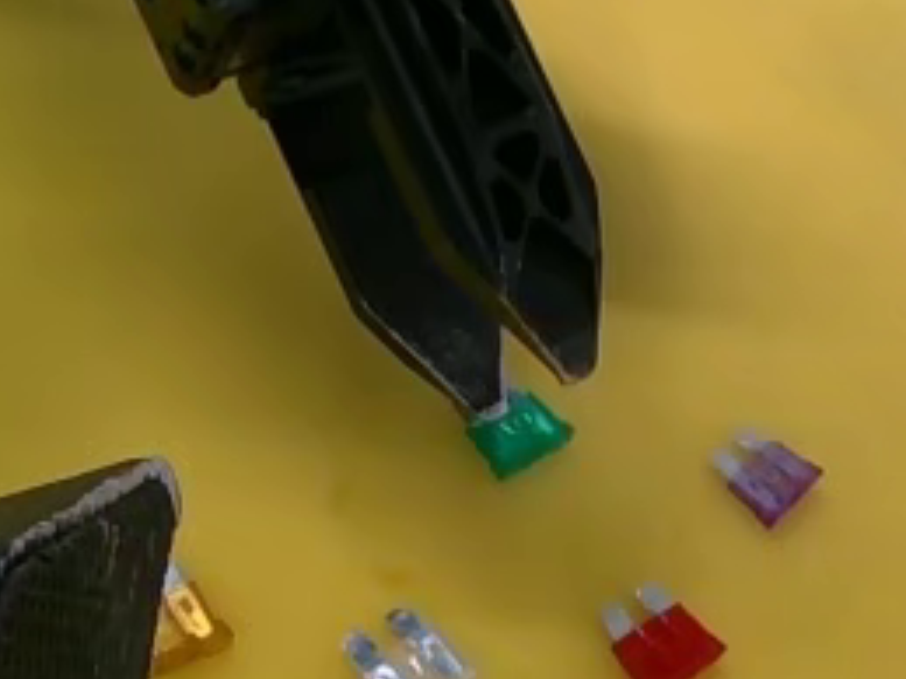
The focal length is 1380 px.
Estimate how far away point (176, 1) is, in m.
0.218
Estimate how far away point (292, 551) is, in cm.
23.8
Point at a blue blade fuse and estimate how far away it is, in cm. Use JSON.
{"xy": [760, 470], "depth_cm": 27.6}
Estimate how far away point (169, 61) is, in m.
0.232
